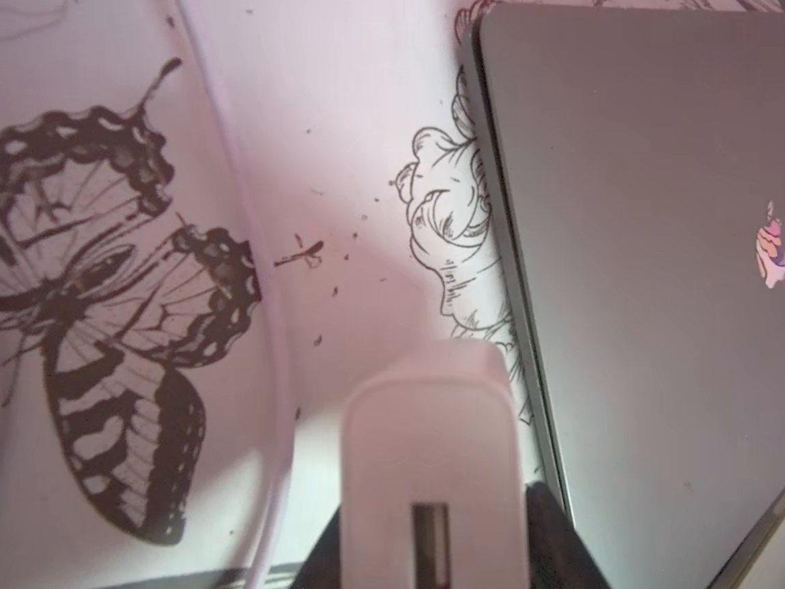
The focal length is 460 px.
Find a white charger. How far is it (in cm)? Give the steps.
Location: (400, 564)
Edges: (341, 508), (523, 500)
Span in the image = sqrt((523 - 341)^2 + (508 - 500)^2) = 182 px
Physical span: about 2.5 cm
Distance = focal length * physical span / span in the image = 460 * 2.5 / 182 = 6.3 cm
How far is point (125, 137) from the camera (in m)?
0.093
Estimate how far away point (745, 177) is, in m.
0.210
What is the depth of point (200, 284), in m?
0.100
